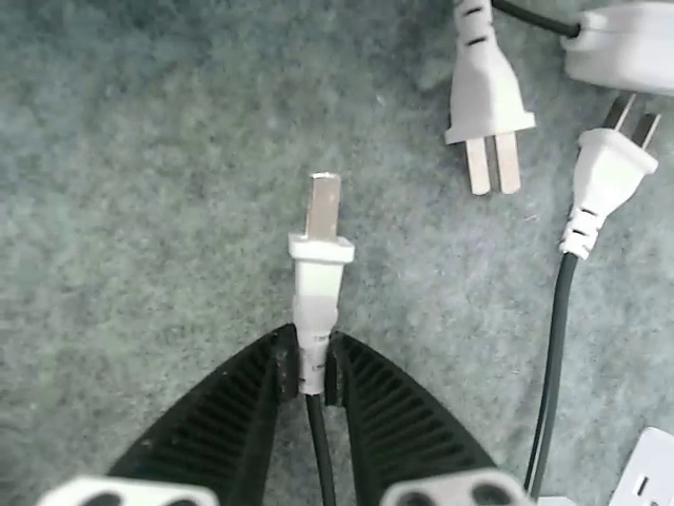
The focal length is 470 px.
1. What's the camera depth reading for the white two-prong plug at (321, 269) in centimetres?
11.5 centimeters.
2. which one is more distant the spot at pixel (98, 229) or the spot at pixel (436, 339)
The spot at pixel (436, 339).
3. Looking at this photo, what's the depth of the white outlet socket at (621, 36) in centimetres?
12.6 centimeters.
4. Depth reading at the spot at pixel (480, 436) in centimetres?
14.9 centimeters.
